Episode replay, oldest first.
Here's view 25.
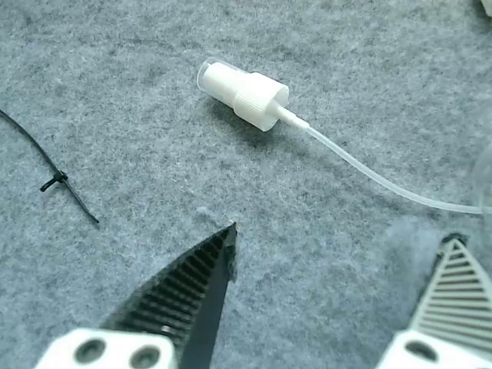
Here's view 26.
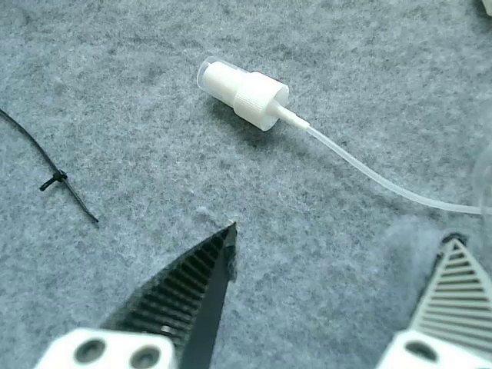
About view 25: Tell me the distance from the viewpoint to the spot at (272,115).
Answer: The camera is 6.2 inches from the spot at (272,115).
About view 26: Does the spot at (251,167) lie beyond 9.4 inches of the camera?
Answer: no
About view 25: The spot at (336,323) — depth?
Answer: Its depth is about 5.5 inches.
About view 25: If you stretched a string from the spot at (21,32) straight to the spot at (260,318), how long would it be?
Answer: About 8.5 inches, straight-line.
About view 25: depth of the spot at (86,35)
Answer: About 7.9 inches.
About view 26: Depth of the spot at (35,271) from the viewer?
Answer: Estimated at 6.6 inches.
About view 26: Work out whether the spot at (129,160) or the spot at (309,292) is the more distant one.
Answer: The spot at (129,160) is deeper.
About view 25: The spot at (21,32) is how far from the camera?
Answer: I'd say 8.3 inches.
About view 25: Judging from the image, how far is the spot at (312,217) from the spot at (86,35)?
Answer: That's roughly 6.5 inches.
